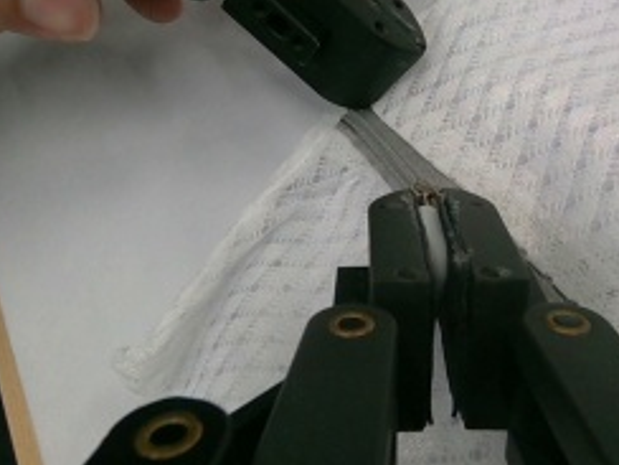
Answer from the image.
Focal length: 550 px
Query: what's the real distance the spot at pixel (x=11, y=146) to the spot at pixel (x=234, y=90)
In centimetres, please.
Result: about 9.8 centimetres
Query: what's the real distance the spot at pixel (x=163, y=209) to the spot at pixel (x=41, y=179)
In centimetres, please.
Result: about 6.0 centimetres
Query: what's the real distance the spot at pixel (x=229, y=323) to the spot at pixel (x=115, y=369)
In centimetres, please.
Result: about 3.8 centimetres
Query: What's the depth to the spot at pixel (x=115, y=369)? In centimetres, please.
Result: about 15.5 centimetres
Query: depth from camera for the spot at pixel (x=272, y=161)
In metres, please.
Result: about 0.148 metres
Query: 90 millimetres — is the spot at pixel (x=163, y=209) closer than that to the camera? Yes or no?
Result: no
